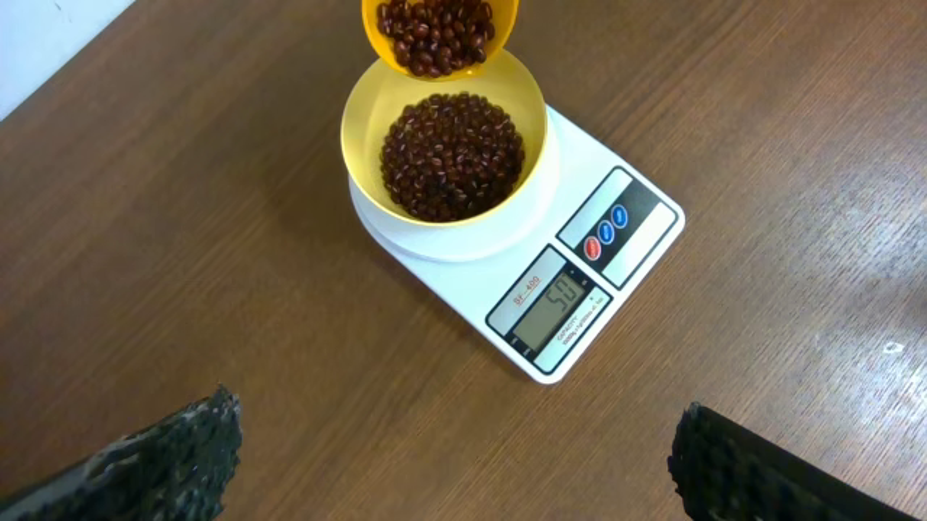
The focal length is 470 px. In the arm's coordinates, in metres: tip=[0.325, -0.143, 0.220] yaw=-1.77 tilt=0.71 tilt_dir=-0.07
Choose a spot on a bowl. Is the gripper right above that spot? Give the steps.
Bowl: pixel (362, 145)
Spot straight below the gripper: (499, 394)
Gap right in the picture ~ -0.081 m
Gap up in the picture ~ 0.150 m
Picture right, in the arm's axes = (cos(yaw), sin(yaw)) = (cos(-1.77), sin(-1.77)) = (-0.198, -0.980)
Picture up, in the arm's axes = (-sin(yaw), cos(yaw)) = (0.980, -0.198)
Move = gap right * picture right + gap up * picture up = -0.081 * (-0.198, -0.980) + 0.150 * (0.980, -0.198) = (0.163, 0.050) m
Goal = tip + move = (0.325, -0.143) + (0.163, 0.050) = (0.488, -0.093) m
Distance to move = sqrt(0.163**2 + 0.050**2) = 0.170 m
Lined up (within 0.02 m)? 0.170 >= 0.02, so no
